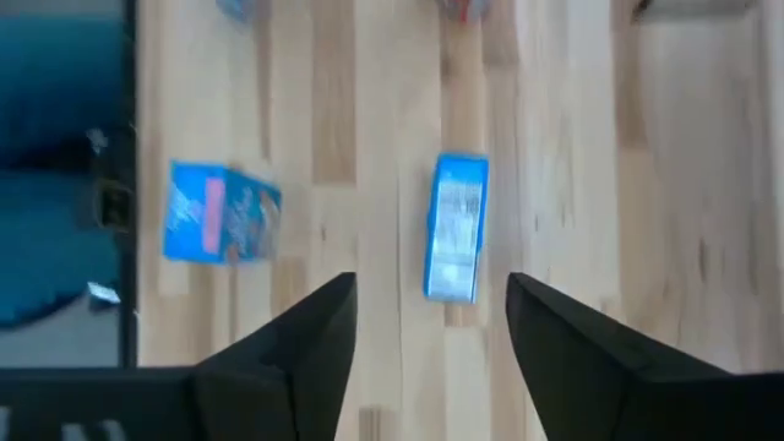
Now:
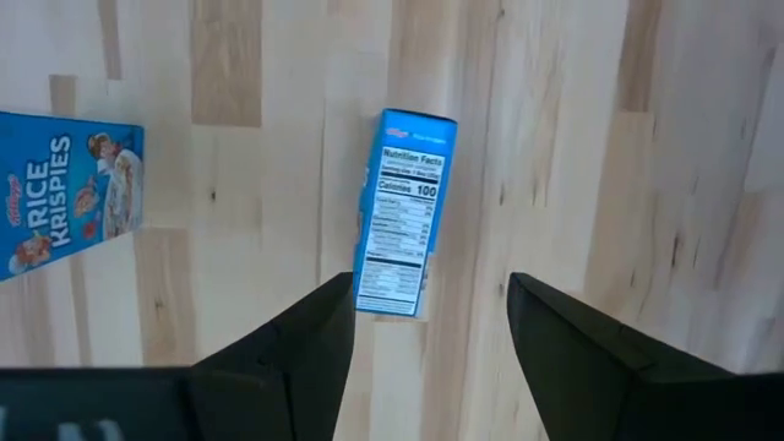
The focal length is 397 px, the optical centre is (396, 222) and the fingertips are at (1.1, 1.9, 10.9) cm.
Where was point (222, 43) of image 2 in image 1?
[331, 132]
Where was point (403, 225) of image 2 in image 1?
[457, 235]
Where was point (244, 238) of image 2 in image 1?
[345, 263]
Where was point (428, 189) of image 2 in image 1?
[472, 207]
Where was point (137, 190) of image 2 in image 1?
[276, 231]
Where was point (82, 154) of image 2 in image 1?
[256, 201]
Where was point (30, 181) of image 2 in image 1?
[235, 211]
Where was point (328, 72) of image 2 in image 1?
[400, 144]
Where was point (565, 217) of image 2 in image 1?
[592, 236]
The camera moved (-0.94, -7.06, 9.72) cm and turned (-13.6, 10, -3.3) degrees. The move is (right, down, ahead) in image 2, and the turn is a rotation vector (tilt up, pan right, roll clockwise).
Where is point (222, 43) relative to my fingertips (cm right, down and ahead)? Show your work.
Same point in image 1: (331, 132)
Lens distortion: small, but the parallax is too slight for a reliable depth
Depth by eye: about 26.7 cm
Right of the camera: about -11.9 cm
Down from the camera: about -12.2 cm
Offset = (right, down, depth) - fingertips = (-11.9, -12.2, 26.7) - (1.1, 1.9, 10.9) = (-13.0, -14.1, 15.8) cm
Would closing now pinch that exact spot? no
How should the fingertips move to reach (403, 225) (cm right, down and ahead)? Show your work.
Same point in image 1: (457, 235)
Lens distortion: small
With the camera's turn undone = (457, 235) rotated by (13.6, -10, 3.3) degrees = (389, 141)
Disparity in y = 141 - 225 = -84 px
Pixels from centre = 141 - 222 = -81 px
Depth = (focal length * move down - pixels from centre * move ahead) / disparity = (397 * (-7.06) - (-81) * 9.72) / (-84) = (-2802.82 - (-787.32)) / (-84) = -2015.5 / (-84) = 24.0 cm
Right of the camera = (x - centre x) * depth / focal length = (403 - 396) * 24.0 / 397 = 0.4 cm
Down from the camera = (y - centre y) * depth / focal length = (225 - 222) * 24.0 / 397 = 0.2 cm
Offset = (right, down, depth) - fingertips = (0.4, 0.2, 24.0) - (1.1, 1.9, 10.9) = (-0.7, -1.7, 13.1) cm
Would closing now pinch that exact spot? no
